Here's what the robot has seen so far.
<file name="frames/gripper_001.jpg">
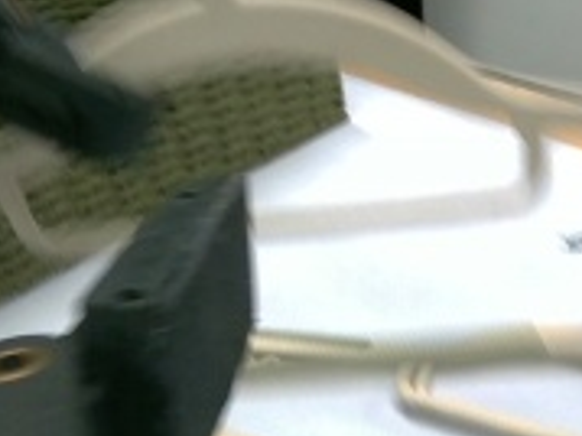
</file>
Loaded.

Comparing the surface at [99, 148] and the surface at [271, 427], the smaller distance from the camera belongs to the surface at [99, 148].
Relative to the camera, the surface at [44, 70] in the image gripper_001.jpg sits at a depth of 0.18m.
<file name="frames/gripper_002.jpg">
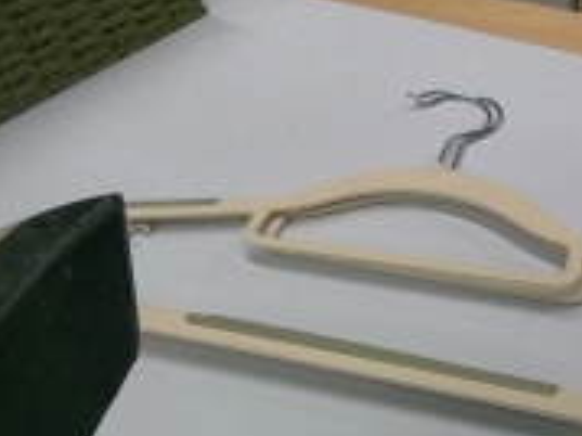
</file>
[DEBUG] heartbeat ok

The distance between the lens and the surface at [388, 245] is 0.33m.
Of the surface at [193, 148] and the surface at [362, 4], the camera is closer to the surface at [193, 148].
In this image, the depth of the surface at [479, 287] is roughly 0.30m.
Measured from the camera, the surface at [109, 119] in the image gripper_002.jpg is 0.46m away.
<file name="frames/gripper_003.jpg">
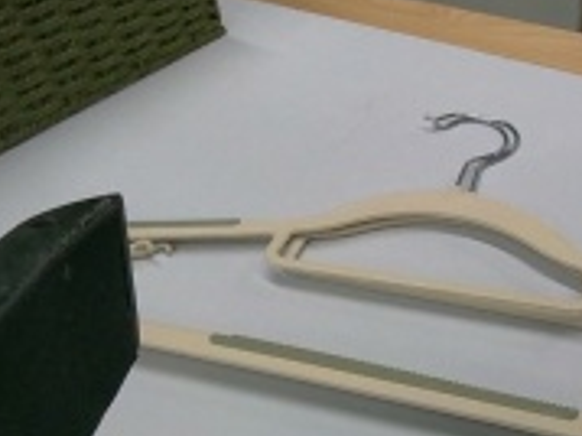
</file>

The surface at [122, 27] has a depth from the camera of 0.51m.
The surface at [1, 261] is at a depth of 0.08m.
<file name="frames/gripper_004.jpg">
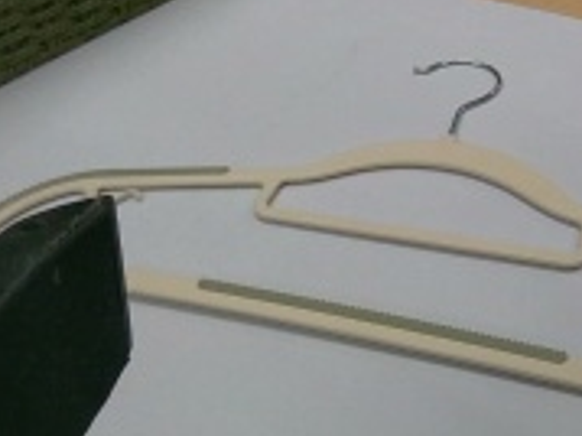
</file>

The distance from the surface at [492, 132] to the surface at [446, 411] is 0.16m.
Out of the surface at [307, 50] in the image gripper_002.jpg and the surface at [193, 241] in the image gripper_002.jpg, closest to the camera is the surface at [193, 241] in the image gripper_002.jpg.
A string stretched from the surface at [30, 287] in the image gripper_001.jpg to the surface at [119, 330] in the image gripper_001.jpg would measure 0.40m.
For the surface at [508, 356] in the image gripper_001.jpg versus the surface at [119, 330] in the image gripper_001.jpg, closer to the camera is the surface at [119, 330] in the image gripper_001.jpg.
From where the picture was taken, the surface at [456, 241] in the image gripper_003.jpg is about 0.34m away.
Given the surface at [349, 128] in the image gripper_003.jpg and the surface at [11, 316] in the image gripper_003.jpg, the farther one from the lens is the surface at [349, 128] in the image gripper_003.jpg.
